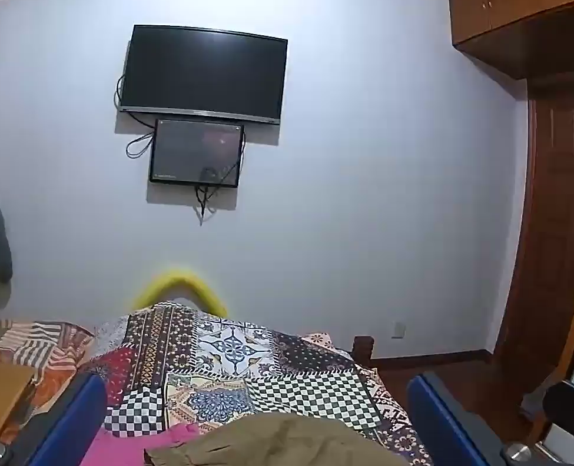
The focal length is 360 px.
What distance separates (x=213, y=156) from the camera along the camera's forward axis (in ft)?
5.097

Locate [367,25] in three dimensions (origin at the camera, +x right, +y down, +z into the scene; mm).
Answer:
(464, -1161, 1749)

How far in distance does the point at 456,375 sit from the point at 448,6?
7.901ft

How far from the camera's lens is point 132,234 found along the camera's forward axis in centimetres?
156.9

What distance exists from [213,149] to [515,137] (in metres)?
2.048

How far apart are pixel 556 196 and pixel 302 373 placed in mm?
2028

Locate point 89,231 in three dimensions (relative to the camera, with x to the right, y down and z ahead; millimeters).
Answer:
(-911, -25, 1509)

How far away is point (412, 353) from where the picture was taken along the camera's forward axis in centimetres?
211.1

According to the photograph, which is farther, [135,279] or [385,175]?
[385,175]

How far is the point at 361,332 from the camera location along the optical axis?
77.72 inches

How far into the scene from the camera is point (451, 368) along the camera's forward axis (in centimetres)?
211.2

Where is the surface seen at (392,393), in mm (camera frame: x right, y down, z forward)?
(594, 855, 1778)

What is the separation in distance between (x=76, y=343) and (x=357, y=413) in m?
0.842

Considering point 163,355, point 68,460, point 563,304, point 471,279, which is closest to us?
point 68,460

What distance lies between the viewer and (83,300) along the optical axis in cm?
152.7

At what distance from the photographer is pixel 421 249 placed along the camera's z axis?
199.7cm

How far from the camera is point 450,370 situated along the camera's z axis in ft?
6.860

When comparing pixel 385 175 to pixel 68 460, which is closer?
pixel 68 460

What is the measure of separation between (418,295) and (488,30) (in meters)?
1.634

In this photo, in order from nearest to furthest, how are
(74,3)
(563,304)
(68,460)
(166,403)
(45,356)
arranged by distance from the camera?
(68,460), (166,403), (45,356), (74,3), (563,304)

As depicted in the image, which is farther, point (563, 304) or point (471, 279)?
point (471, 279)

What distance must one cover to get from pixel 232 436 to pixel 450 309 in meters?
2.012

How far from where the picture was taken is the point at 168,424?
1.891 feet
